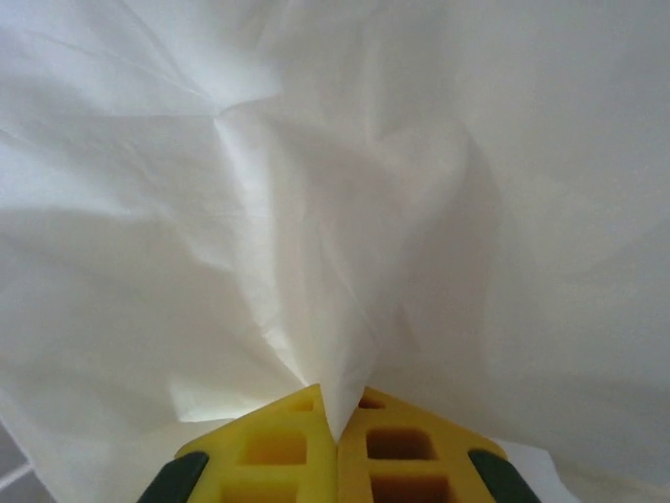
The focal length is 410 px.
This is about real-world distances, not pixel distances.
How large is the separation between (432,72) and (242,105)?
0.042 metres

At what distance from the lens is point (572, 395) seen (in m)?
0.082

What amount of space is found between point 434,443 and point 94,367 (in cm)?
8.3

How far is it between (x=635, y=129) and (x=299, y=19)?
7.3 centimetres

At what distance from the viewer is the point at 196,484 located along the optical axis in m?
0.056

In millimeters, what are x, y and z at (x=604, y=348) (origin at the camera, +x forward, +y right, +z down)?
(80, 54, 19)

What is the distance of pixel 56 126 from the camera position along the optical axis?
105 millimetres

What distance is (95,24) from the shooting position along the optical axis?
0.103 metres

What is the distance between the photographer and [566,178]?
84mm

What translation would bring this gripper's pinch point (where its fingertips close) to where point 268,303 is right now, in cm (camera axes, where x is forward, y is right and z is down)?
(0.0, -1.5, -2.4)

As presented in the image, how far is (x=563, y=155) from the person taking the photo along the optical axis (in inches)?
3.33

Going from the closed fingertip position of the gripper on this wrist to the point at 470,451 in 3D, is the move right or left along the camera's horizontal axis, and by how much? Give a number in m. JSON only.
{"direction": "right", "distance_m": 0.020}

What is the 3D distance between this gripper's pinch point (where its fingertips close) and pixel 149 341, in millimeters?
48

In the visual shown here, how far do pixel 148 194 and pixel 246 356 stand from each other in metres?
0.046

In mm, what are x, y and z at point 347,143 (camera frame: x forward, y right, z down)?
(87, 4, -23)

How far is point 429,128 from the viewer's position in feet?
0.281

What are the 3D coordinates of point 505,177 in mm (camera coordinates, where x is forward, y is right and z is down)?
(85, 36, -16)

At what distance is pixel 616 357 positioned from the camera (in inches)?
3.14

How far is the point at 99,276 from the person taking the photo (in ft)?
0.333

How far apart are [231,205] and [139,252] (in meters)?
0.026

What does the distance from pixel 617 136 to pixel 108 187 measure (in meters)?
0.115
